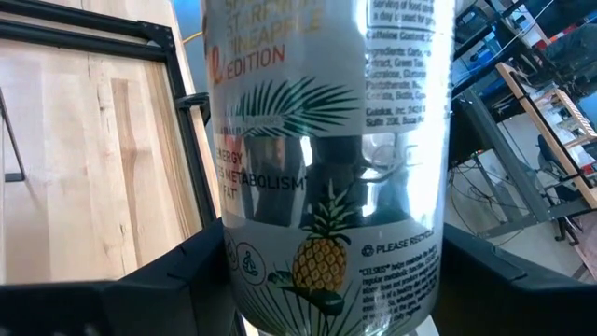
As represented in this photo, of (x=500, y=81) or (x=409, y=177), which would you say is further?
(x=500, y=81)

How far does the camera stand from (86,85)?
474mm

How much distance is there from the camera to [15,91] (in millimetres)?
415

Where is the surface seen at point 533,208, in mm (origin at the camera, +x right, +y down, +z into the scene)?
(1777, 318, 2323)

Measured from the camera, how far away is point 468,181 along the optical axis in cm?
293.3

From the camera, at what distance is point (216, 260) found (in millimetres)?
72

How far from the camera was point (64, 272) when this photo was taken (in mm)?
355

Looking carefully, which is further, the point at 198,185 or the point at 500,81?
the point at 500,81

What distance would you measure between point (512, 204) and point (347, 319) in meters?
3.063

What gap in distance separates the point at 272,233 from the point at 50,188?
451mm

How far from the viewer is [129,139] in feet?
1.548

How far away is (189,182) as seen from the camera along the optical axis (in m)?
0.495

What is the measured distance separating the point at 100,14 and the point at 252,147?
0.642 m

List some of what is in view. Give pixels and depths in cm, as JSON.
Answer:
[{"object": "can", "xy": [326, 168], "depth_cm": 6.3}]

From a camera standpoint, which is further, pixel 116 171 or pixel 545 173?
pixel 545 173

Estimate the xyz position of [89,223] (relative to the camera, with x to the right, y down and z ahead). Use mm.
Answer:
(-282, 73, 391)

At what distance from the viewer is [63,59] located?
1.558ft

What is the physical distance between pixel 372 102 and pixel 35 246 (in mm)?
451
